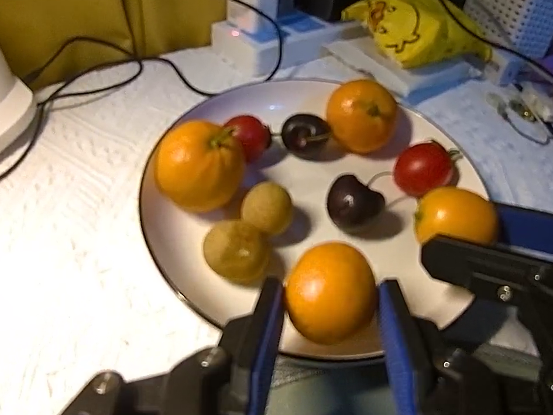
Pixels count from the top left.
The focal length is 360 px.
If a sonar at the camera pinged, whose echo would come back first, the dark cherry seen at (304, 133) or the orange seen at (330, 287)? the orange
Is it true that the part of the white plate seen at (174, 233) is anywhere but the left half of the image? no
